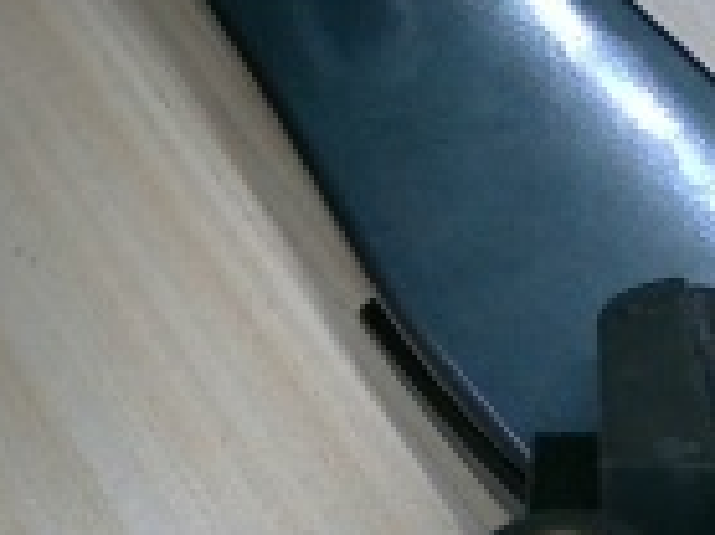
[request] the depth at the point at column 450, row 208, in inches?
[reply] Around 5.0 in.
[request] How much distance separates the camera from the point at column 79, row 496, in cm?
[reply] Around 13.6 cm.
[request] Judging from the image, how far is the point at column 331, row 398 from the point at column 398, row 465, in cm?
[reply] Around 1.2 cm.
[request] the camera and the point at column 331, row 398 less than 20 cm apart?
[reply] Yes.
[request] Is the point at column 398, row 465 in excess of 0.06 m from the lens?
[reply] Yes.
